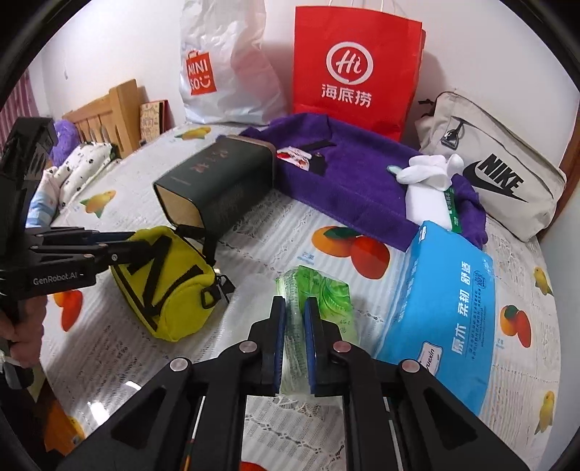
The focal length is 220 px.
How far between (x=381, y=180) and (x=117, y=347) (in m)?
0.379

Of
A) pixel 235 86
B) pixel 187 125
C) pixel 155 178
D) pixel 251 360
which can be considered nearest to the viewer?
pixel 251 360

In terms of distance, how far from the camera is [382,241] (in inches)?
9.00

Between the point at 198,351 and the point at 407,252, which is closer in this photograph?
the point at 198,351

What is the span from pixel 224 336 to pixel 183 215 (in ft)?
0.387

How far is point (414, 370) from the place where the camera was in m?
0.060

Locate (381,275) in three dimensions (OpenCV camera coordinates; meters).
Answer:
(0.084, 0.029, 0.204)

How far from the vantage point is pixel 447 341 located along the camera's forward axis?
0.343ft

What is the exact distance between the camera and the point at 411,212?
224mm

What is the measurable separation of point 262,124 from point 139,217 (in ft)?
0.996

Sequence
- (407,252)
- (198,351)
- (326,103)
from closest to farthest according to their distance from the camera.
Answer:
(198,351), (407,252), (326,103)

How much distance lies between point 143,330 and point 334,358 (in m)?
0.168

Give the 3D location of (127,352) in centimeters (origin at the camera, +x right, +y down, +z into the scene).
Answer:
(-14.5, 9.1, 13.6)

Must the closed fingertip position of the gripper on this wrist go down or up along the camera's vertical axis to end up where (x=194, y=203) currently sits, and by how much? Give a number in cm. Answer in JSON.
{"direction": "up", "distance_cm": 7.2}

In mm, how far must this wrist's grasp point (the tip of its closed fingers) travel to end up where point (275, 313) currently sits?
30

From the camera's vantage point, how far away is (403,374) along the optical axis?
59 millimetres

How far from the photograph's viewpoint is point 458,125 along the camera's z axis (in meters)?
0.269

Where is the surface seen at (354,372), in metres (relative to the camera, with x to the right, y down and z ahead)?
(0.019, 0.041, 0.062)

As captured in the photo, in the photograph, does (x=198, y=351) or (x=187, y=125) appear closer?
(x=198, y=351)

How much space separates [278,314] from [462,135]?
0.406 metres

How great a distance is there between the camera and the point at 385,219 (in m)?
0.212

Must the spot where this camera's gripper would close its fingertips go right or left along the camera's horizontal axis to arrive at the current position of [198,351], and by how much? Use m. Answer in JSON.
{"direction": "left", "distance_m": 0.076}

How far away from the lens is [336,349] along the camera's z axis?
0.244 ft

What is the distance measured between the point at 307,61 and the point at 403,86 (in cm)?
18.0

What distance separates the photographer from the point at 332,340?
0.275 feet

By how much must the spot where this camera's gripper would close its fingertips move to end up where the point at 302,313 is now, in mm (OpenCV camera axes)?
(3, -1, -15)

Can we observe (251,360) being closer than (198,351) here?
Yes
